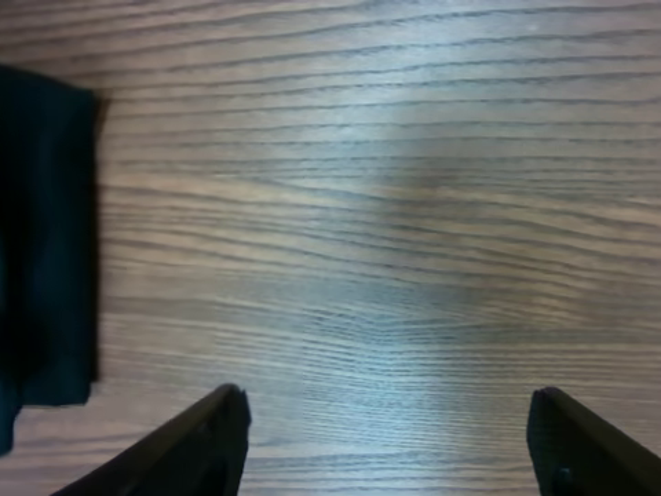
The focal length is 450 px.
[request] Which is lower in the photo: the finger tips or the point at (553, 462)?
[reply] the point at (553, 462)
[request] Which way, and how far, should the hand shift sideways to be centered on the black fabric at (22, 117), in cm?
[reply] 18.7 left
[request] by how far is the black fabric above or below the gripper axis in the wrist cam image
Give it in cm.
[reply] 3.7 up
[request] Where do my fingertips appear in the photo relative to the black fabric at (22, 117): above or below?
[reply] below
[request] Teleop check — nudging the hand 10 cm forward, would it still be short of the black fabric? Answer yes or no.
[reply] yes
